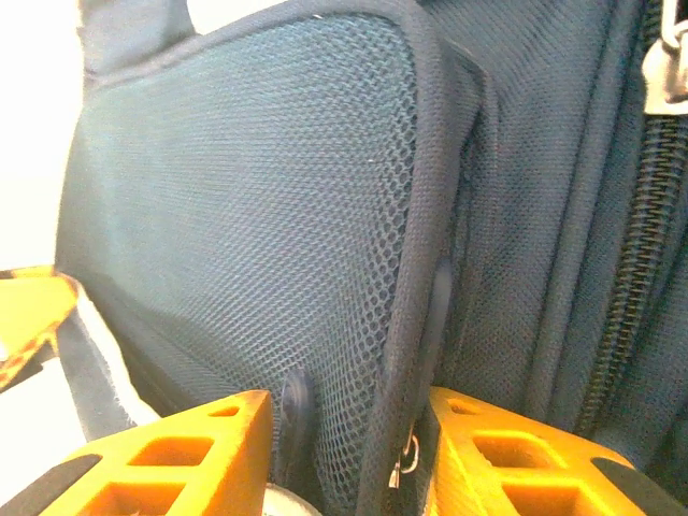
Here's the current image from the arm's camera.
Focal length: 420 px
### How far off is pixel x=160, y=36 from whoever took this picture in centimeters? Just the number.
16.0

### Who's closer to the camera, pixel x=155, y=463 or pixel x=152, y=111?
pixel x=155, y=463

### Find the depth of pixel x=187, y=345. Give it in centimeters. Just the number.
12.6

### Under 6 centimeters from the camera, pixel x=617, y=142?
No.

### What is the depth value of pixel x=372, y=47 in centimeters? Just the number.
7.5

